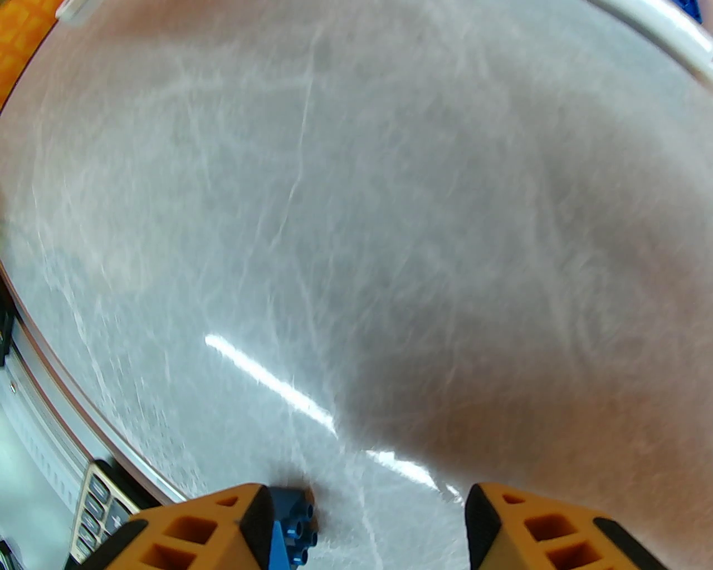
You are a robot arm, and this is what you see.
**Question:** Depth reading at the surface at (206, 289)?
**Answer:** roughly 0.168 m

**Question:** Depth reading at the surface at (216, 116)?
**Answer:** roughly 0.171 m

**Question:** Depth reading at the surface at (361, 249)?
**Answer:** roughly 0.155 m

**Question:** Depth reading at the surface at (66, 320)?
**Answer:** roughly 0.191 m

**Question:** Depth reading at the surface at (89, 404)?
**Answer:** roughly 0.186 m

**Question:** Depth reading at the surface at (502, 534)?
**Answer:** roughly 0.065 m

